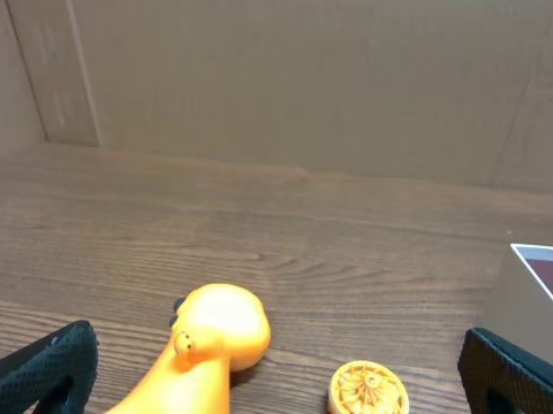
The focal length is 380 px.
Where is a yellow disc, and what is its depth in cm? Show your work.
Pixel: (365, 386)
Edges: (330, 387), (403, 387)
Apparent span = 403 - 330 = 73 px
Real span ≈ 4.9 cm
Distance = focal length * real span / apparent span = 380 * 4.9 / 73 = 25.5 cm
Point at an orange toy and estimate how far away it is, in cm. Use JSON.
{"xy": [219, 338], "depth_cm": 23.1}
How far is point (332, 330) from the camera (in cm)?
32.0
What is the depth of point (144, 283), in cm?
36.2
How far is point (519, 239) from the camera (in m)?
0.456
